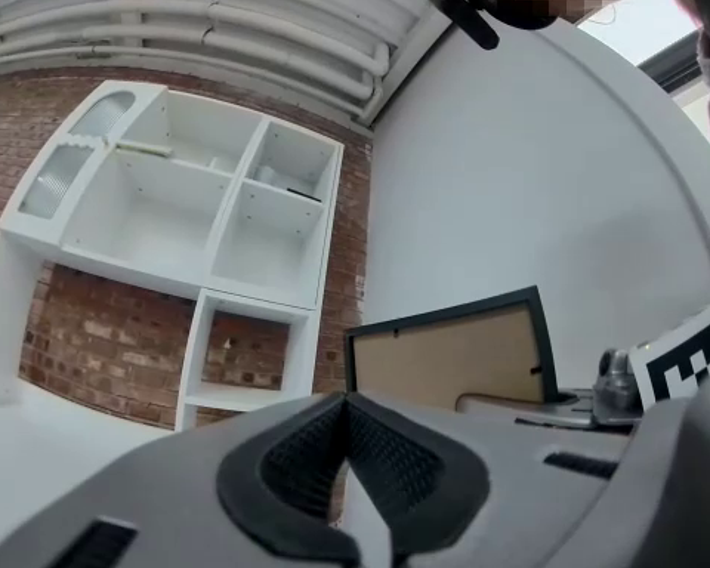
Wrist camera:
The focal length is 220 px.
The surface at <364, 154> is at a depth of 1.295 m.
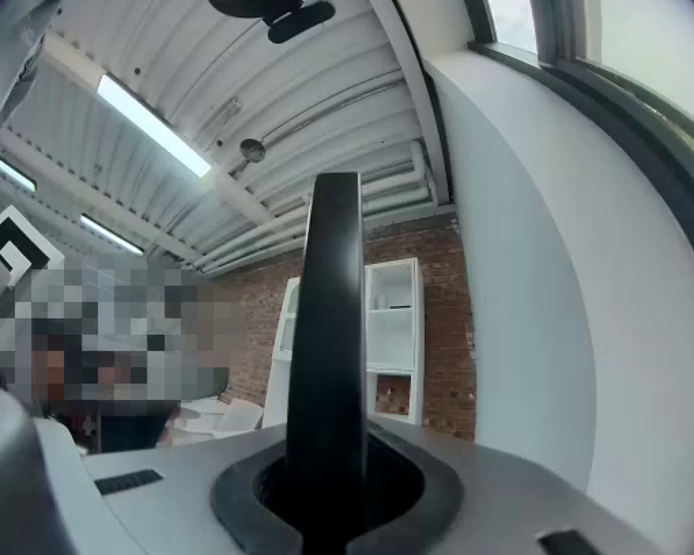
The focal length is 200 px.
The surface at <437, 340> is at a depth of 1.184 m.
